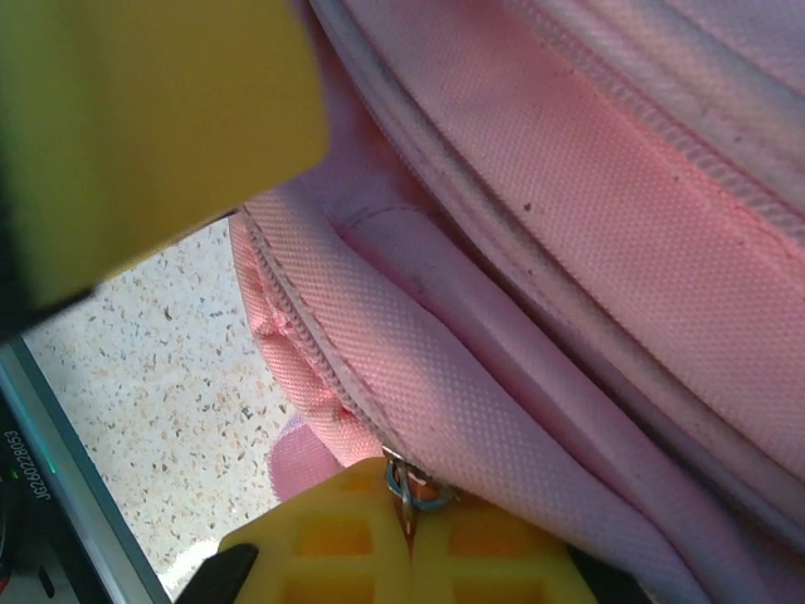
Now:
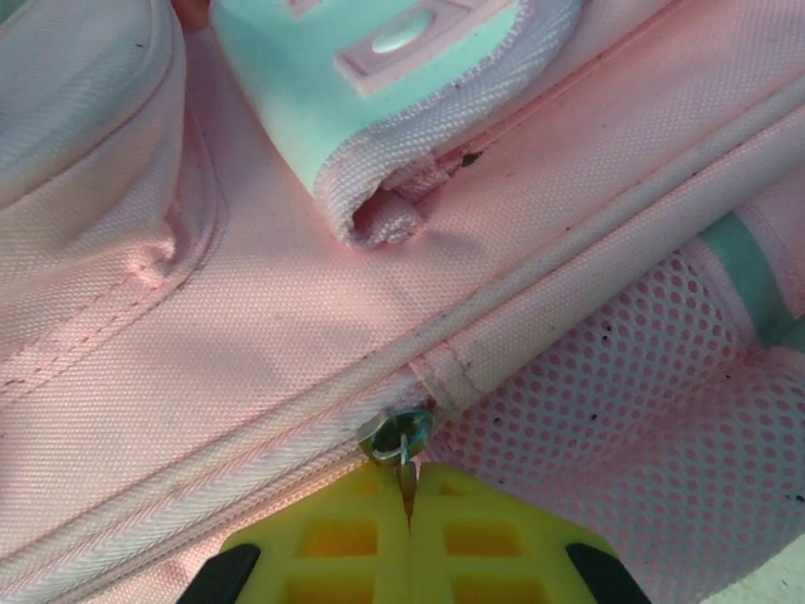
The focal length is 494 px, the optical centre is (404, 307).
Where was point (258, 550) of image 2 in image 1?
on the gripper
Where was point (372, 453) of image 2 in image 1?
moved
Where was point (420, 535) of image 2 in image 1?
on the gripper
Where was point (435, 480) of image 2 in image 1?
on the gripper
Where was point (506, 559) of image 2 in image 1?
on the gripper
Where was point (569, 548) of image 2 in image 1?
on the gripper
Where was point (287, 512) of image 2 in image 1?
on the gripper
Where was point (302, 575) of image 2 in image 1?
on the gripper
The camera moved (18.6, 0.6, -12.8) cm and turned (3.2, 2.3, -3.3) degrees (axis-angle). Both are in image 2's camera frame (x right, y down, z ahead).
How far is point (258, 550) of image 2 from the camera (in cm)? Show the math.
Match in image 1: it moves with the camera, so can't triangulate
Depth by eye: about 6.1 cm
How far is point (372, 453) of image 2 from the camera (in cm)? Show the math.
Match in image 1: it moved, so can't triangulate
Depth by eye: about 8.3 cm
